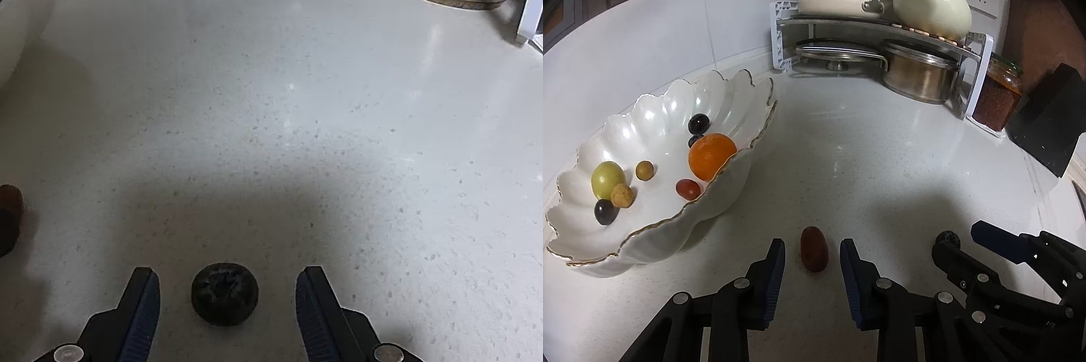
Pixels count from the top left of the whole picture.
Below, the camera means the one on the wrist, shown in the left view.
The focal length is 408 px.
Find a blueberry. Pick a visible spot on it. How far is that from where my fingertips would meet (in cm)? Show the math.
Where the fingertips would meet: at (230, 280), depth ≈ 12.9 cm
Blueberry: at (225, 295), depth ≈ 12.5 cm
Forward = object depth − fingertip depth = 12.5 − 12.9 = -0.4 cm
Right of the fingertips ≈ -0.2 cm
Down from the fingertips ≈ 0.4 cm
Total distance = √(forward² + right² + down²) = √((-0.4)² + (-0.2)² + 0.4²) = 0.6 cm
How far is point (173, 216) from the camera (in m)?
0.16
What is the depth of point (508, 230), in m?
0.14
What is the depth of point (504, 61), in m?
0.23
